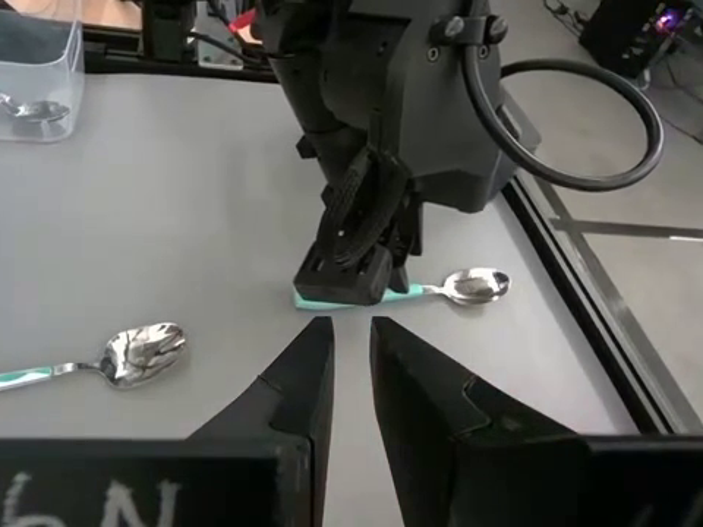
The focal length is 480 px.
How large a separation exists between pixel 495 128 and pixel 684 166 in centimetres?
291.0

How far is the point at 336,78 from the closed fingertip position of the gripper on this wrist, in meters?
0.153

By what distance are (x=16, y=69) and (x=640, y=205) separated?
7.939ft

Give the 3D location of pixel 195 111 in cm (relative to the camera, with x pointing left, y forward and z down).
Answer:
(16.9, 49.8, -16.4)

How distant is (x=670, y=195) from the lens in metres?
2.330

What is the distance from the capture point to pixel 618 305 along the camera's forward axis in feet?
5.763

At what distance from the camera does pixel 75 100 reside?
16.84 inches

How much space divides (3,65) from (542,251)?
522 millimetres

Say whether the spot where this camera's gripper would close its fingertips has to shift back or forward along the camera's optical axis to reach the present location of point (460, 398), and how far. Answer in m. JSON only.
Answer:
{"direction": "back", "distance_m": 0.040}

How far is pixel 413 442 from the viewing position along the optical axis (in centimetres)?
8.0

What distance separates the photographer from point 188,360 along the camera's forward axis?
322 mm

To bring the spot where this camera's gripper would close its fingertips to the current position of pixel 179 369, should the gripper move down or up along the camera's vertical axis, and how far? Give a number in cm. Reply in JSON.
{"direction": "down", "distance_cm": 5.5}

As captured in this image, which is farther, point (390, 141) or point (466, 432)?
point (390, 141)

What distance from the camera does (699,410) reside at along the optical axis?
60.73 inches

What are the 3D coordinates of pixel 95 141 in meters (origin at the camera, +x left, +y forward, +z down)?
(0.244, 0.431, -0.117)

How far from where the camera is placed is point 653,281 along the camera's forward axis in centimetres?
188.7

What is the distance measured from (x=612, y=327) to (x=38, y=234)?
0.486 meters

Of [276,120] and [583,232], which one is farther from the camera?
[583,232]

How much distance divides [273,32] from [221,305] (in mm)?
197

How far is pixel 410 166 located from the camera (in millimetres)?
213

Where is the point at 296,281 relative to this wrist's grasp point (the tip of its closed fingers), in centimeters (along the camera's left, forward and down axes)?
(3.6, 18.0, -0.6)

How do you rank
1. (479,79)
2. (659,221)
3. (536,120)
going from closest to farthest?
(479,79) < (659,221) < (536,120)

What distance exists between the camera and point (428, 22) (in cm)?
19.0

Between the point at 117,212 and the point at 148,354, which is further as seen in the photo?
the point at 117,212

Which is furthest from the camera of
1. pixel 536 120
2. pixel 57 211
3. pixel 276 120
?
pixel 536 120

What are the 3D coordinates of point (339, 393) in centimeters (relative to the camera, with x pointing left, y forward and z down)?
(1.0, 33.8, 9.2)

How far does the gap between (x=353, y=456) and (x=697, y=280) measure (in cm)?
214.2
